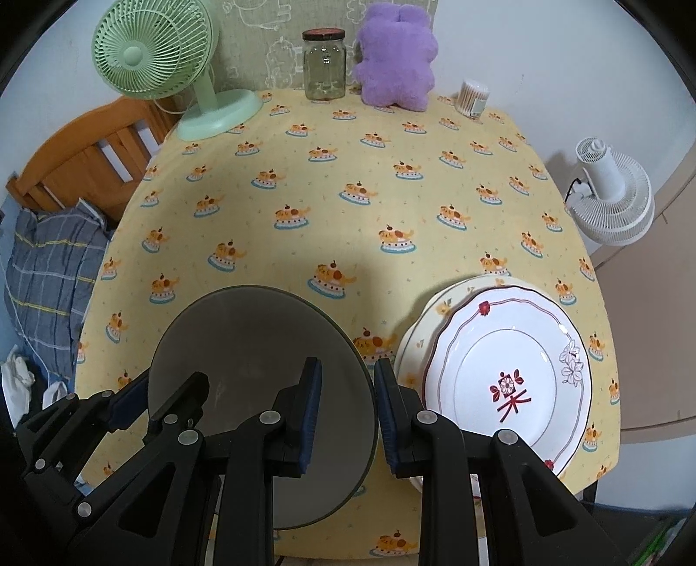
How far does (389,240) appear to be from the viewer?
266 mm

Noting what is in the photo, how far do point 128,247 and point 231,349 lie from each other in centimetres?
27.6

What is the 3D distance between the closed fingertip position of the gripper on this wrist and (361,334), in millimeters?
100

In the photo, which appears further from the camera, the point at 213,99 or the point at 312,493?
the point at 213,99

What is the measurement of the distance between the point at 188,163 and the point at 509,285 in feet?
1.45

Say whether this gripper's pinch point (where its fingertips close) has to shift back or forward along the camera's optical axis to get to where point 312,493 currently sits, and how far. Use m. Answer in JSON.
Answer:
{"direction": "back", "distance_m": 0.027}

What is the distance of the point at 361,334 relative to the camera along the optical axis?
0.23 meters

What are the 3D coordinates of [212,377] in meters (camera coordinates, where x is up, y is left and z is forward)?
(-0.042, 0.071, 0.125)

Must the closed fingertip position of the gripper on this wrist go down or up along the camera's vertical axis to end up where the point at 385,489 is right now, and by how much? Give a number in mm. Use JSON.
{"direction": "down", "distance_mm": 118}

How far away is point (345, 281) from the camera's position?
9.76 inches

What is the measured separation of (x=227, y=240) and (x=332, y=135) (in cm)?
21.7

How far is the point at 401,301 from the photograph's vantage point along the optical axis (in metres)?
0.24

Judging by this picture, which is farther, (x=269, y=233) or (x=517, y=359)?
(x=269, y=233)

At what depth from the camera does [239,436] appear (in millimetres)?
66

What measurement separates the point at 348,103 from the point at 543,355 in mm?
466

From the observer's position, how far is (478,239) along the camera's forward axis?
271mm

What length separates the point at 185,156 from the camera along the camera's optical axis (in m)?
0.32

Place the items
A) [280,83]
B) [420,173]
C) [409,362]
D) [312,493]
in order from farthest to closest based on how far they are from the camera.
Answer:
[280,83], [420,173], [409,362], [312,493]

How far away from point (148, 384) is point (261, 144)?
0.35 m

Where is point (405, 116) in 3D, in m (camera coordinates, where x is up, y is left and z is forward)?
(0.303, -0.099, 0.366)

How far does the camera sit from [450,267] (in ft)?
0.84

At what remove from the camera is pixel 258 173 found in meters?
0.30

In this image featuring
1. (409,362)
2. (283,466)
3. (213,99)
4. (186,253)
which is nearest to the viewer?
(283,466)

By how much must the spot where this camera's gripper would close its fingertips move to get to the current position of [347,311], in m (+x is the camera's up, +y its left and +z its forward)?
(0.026, 0.000, 0.108)

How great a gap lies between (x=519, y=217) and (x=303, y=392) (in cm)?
34.6

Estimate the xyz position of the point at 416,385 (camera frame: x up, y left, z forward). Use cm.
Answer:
(-6.0, -4.8, 17.2)

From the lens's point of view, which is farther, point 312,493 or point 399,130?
point 399,130
